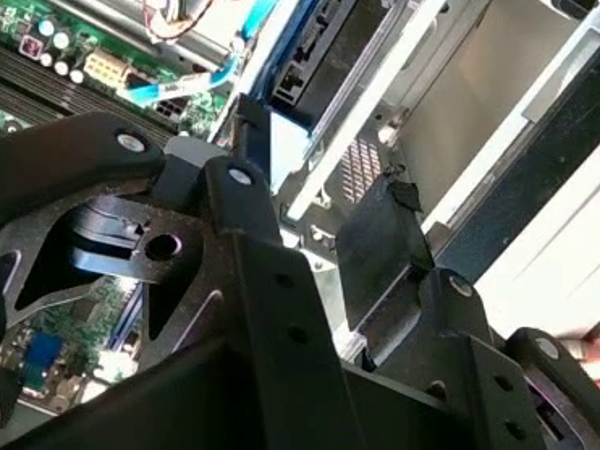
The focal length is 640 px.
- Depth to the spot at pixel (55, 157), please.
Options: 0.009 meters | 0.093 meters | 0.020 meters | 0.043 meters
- 0.093 meters
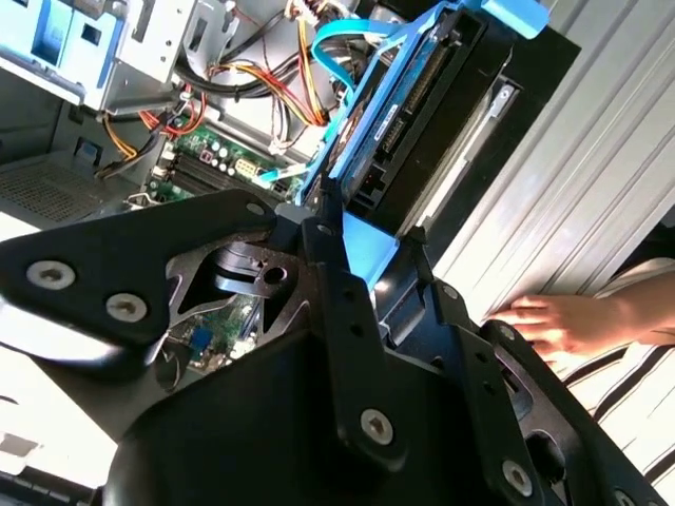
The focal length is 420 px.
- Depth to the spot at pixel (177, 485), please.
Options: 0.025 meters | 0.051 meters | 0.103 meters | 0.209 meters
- 0.051 meters
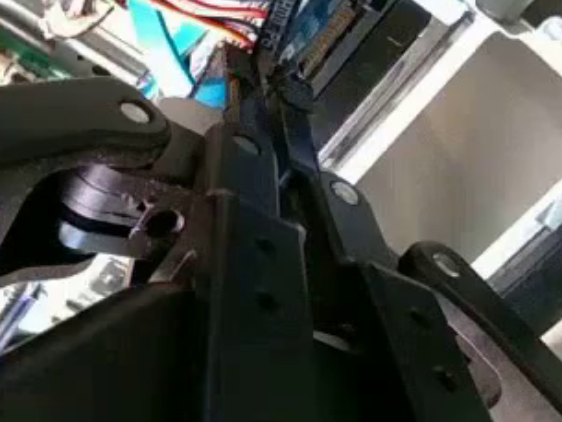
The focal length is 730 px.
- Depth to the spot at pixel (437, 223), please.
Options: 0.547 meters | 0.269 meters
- 0.269 meters
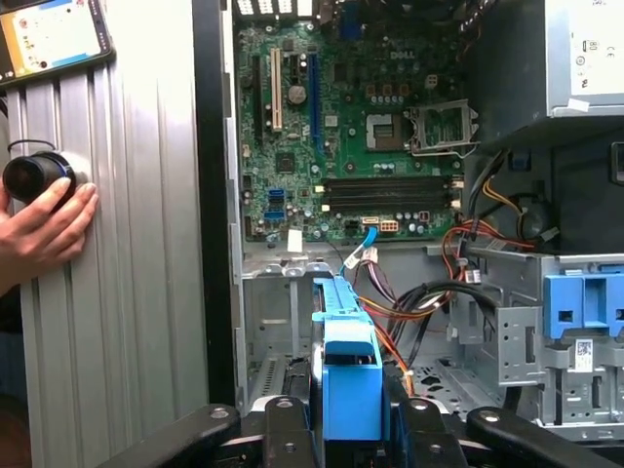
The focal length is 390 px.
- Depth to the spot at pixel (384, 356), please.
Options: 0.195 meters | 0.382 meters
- 0.382 meters
